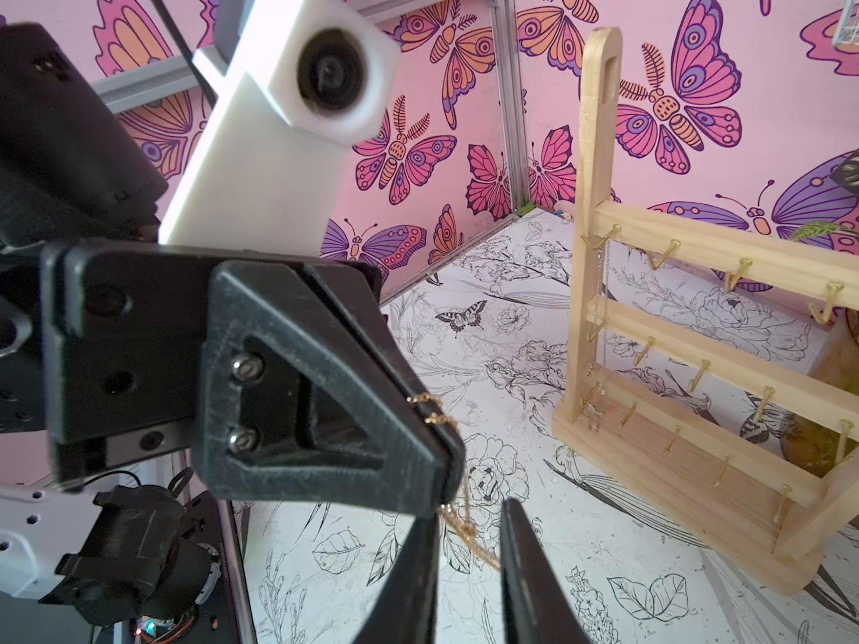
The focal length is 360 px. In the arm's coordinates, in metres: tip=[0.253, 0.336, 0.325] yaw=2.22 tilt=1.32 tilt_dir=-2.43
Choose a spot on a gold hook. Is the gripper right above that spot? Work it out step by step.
Gold hook: at (837, 285)
Going straight down, the gripper lands at: (470, 522)
Offset right in the picture ≈ 0.186 m
Offset up in the picture ≈ 0.118 m
Picture right, in the arm's axes = (cos(yaw), sin(yaw)) = (cos(2.22), sin(2.22)) = (-0.605, 0.797)
Picture up, in the arm's axes = (-sin(yaw), cos(yaw)) = (-0.797, -0.605)
Move = offset right × picture right + offset up × picture up = 0.186 × (-0.605, 0.797) + 0.118 × (-0.797, -0.605) = (-0.207, 0.077) m
Target = tip + move = (0.253, 0.336) + (-0.207, 0.077) = (0.046, 0.413) m
Length of the move = √((-0.207)² + 0.077²) = 0.221 m
Lined up (within 0.02 m)? 0.221 ≥ 0.02, so no
